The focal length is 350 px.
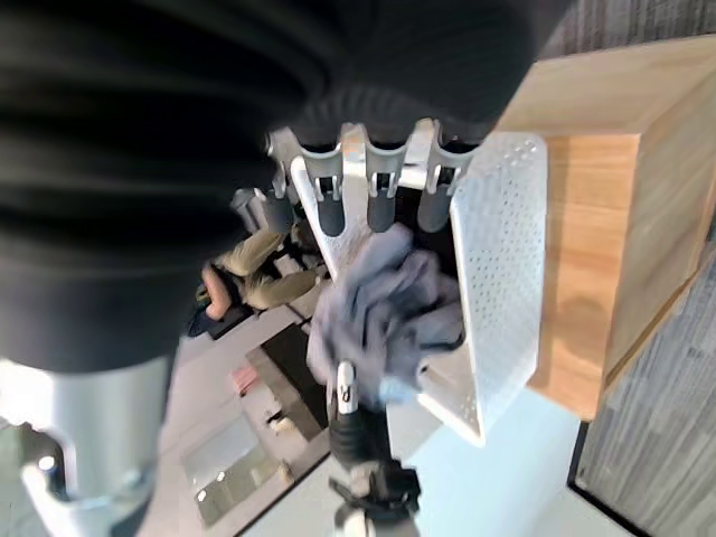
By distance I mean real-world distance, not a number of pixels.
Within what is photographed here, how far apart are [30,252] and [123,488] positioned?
0.265ft

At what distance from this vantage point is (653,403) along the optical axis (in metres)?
1.143

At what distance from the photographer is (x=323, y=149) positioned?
12.1 centimetres

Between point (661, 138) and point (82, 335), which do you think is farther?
point (661, 138)

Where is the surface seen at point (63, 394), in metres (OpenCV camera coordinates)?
(-0.056, 0.022, 0.072)

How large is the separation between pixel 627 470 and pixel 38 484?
1.930 metres

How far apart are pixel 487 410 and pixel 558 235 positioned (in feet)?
0.669

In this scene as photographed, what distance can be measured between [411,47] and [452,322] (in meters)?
0.375

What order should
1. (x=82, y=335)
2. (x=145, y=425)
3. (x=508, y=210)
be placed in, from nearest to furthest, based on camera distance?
1. (x=82, y=335)
2. (x=145, y=425)
3. (x=508, y=210)

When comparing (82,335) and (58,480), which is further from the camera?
(58,480)

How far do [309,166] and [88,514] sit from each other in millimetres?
130

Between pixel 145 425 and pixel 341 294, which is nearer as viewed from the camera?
pixel 145 425

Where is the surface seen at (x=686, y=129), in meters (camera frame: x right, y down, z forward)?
(0.329, -0.149, 0.332)

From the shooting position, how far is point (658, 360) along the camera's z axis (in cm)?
104.6

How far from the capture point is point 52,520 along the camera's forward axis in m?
0.101

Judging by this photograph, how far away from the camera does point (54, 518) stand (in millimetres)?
101

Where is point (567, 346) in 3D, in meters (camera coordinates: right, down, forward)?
(0.277, 0.074, 0.434)

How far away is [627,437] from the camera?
1.316m

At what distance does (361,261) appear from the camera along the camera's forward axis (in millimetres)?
390

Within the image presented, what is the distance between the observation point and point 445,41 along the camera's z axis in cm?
6.1

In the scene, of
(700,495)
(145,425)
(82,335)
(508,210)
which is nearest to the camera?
(82,335)

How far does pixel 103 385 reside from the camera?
0.249 feet

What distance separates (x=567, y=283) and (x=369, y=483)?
29.7cm
